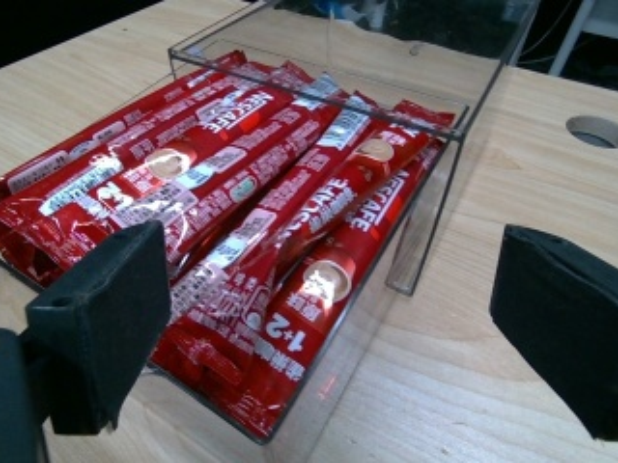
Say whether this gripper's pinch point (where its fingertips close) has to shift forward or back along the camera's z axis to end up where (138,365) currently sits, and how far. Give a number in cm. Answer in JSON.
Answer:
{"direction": "back", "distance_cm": 3.5}

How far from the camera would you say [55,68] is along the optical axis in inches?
16.97

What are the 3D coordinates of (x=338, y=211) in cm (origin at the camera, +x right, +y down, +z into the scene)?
(1.0, -0.7, 14.1)

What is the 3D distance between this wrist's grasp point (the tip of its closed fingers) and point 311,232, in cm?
2.2

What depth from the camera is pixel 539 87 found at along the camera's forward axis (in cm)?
41.6

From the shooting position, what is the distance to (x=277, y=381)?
124mm

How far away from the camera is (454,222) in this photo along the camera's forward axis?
0.287 meters

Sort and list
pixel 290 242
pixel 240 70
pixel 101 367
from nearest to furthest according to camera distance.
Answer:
pixel 101 367
pixel 290 242
pixel 240 70

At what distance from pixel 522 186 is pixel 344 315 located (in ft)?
0.777

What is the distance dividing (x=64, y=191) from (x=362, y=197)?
0.105 meters

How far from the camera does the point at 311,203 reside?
0.137 m

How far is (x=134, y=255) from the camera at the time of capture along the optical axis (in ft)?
0.251

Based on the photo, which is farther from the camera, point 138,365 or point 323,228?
point 323,228

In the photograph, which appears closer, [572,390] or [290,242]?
[572,390]

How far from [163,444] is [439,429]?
0.127 meters

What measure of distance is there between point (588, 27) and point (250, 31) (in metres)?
1.620

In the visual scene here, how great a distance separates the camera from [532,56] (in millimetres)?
1720

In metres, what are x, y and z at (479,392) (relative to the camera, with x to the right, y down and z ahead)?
(0.084, 0.079, 0.208)

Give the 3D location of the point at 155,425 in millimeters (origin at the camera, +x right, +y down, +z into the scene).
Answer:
(-72, 91, 194)

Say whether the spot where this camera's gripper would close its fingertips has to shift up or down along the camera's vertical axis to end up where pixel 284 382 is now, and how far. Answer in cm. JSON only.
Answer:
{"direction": "down", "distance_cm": 3.9}

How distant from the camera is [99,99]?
15.35 inches

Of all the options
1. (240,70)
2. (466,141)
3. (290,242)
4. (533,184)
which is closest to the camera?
(290,242)

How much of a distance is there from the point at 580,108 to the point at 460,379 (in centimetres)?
31.0

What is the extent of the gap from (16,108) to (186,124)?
29.9 centimetres

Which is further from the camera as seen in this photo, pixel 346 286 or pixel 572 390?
pixel 346 286

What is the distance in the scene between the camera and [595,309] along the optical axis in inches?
2.71

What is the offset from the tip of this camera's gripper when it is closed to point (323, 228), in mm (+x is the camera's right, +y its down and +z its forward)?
(0, -7, 26)
